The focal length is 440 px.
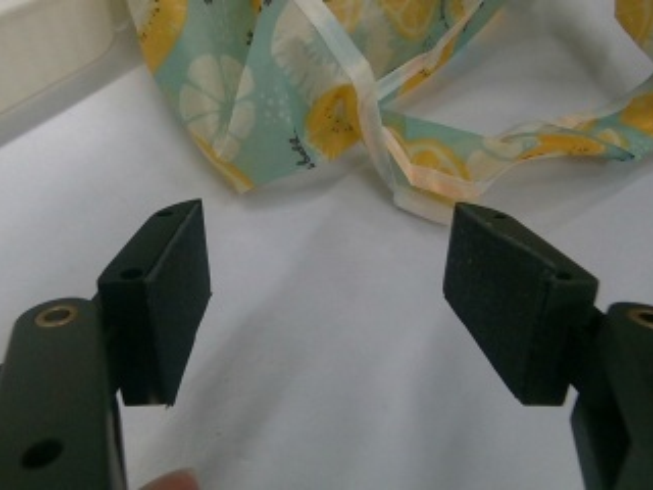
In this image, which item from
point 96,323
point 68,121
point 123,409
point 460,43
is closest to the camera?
point 96,323

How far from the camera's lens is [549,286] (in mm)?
79

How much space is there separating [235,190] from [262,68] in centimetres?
4.6

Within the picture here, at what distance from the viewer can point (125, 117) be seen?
6.95 inches

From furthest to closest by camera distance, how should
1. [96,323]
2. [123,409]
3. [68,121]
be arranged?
[68,121], [123,409], [96,323]

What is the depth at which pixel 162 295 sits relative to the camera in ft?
0.238

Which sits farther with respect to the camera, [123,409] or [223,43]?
[223,43]

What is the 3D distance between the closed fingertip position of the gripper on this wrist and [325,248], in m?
0.055

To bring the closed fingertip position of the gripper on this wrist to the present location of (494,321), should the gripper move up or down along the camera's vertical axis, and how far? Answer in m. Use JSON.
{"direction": "down", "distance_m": 0.020}

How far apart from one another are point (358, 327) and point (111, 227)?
9.3cm

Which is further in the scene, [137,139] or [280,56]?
[137,139]

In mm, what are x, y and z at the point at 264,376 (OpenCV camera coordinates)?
(-19, 41, 136)

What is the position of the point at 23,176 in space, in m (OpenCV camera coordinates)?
(-0.112, -0.025, 0.155)

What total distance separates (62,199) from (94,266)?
31 millimetres

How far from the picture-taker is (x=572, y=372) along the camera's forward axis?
0.082m

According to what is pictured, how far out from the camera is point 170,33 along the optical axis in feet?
0.500

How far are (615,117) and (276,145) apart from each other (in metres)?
0.170

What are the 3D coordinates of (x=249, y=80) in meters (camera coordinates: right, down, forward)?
(-0.026, -0.055, 0.147)

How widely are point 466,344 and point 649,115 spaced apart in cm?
16.1

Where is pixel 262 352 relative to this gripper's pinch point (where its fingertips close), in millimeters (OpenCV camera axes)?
(-18, 39, 32)

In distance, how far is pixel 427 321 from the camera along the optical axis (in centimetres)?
15.5

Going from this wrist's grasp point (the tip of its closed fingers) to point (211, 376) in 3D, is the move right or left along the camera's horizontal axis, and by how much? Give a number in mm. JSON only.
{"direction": "left", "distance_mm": 33}

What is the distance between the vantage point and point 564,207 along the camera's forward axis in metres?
0.195

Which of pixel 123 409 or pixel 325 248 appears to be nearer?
pixel 123 409

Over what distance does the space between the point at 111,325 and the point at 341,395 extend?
0.085 m

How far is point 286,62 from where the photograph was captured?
14.4 centimetres

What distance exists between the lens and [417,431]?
136mm
